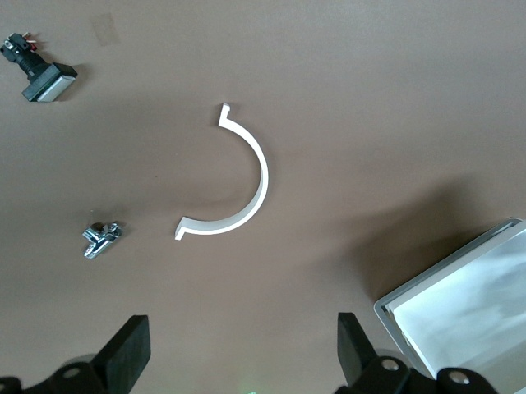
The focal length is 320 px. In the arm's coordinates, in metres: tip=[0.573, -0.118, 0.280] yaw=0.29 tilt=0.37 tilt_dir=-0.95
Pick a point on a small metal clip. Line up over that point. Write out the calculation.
Small metal clip: pixel (100, 239)
Going straight down, the gripper lands at: (229, 157)
Offset right in the image ≈ -0.180 m
Offset up in the image ≈ -0.096 m
Image right, in the arm's axes = (cos(yaw), sin(yaw)) = (cos(0.29), sin(0.29)) = (0.958, 0.286)
Image up, in the arm's axes = (-sin(yaw), cos(yaw)) = (-0.286, 0.958)
Move = offset right * image right + offset up * image up = -0.180 * (0.958, 0.286) + (-0.096) * (-0.286, 0.958) = (-0.145, -0.143) m
Target = tip + move = (0.573, -0.118) + (-0.145, -0.143) = (0.428, -0.261) m
Length of the move = sqrt((-0.145)^2 + (-0.143)^2) = 0.204 m
Lined up before the move (within 0.02 m)? 0.204 >= 0.02, so no
